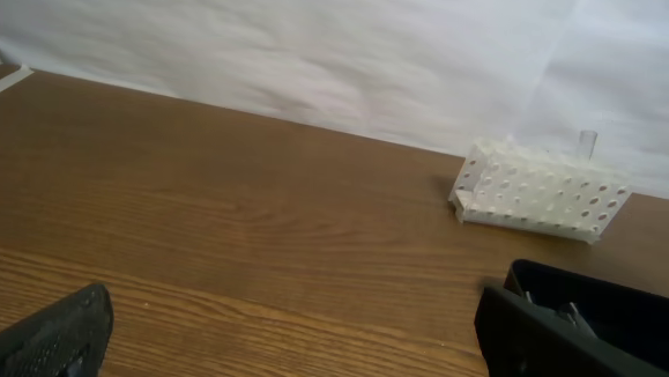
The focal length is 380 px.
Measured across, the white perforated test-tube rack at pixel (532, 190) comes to 98 millimetres.
